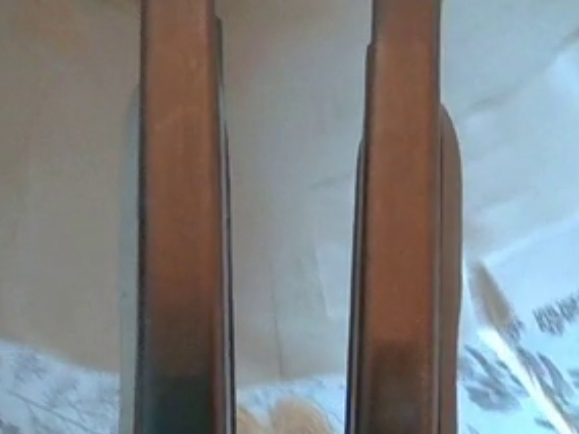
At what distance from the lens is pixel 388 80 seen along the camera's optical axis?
0.08 m

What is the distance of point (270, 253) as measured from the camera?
0.21 meters

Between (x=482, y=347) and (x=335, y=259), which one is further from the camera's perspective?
(x=482, y=347)

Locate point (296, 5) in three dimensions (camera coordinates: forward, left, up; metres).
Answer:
(0.257, -0.002, 0.068)

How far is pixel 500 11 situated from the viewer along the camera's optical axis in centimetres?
23.4

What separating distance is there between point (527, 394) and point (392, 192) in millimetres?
219

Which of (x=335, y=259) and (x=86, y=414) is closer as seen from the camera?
(x=335, y=259)

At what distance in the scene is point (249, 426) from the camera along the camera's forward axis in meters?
0.36

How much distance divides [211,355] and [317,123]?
0.17 meters

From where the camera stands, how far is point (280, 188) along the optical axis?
0.22m

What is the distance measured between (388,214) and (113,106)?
0.17 m

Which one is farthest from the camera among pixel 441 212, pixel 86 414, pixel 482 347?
pixel 86 414

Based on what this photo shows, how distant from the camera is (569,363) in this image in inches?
10.18

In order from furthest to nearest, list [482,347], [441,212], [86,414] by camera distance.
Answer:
[86,414] → [482,347] → [441,212]

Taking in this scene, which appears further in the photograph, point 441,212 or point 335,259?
point 335,259

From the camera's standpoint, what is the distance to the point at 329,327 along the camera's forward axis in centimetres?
19.2

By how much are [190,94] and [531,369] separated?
223mm

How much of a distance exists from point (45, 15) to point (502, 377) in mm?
190

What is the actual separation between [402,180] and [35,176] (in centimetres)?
14.0

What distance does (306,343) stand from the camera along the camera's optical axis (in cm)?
19.2

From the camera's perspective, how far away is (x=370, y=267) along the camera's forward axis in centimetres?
7.2

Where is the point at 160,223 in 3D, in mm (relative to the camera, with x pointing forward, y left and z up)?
(71, 12, -1)

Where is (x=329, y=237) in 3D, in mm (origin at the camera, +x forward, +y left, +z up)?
(208, -10, -5)
